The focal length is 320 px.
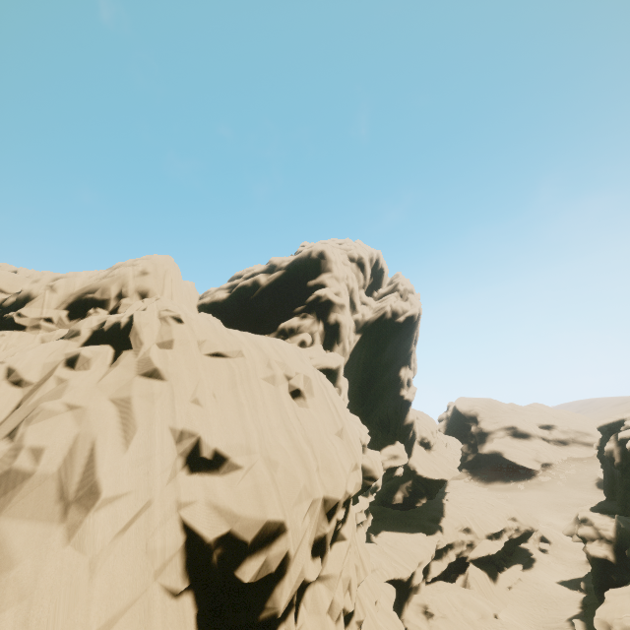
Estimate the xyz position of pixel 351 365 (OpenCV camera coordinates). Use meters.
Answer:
(4.35, 5.98, 37.16)

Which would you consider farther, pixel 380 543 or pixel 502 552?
pixel 502 552

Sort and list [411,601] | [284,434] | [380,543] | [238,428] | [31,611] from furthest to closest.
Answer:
[380,543], [411,601], [284,434], [238,428], [31,611]

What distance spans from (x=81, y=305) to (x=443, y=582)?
46.1 m

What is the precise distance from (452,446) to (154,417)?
6744 centimetres

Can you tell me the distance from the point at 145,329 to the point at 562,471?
326 feet

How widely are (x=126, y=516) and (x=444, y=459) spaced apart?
2026 inches

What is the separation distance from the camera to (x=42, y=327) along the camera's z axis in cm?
1883

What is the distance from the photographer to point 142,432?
9133 millimetres

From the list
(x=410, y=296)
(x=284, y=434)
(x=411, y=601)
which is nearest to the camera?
(x=284, y=434)

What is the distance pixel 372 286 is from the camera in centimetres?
4459

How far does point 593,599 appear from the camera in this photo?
34.2 m

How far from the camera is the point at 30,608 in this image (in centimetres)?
595

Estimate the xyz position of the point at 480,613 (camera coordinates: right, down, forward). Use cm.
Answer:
(1598, 2878, 3034)

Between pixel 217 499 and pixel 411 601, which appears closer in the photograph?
pixel 217 499

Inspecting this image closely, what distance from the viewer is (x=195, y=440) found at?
1058 centimetres

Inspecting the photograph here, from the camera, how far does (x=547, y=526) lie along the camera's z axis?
54.7m

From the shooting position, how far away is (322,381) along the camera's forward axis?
58.9 feet

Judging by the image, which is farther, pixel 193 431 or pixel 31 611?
pixel 193 431

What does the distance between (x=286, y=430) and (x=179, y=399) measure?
468cm

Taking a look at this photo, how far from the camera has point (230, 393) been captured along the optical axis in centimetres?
1292

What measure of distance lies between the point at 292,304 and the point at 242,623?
25157 millimetres

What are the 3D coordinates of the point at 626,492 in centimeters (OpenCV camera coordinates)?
(3573, 2038, 3612)
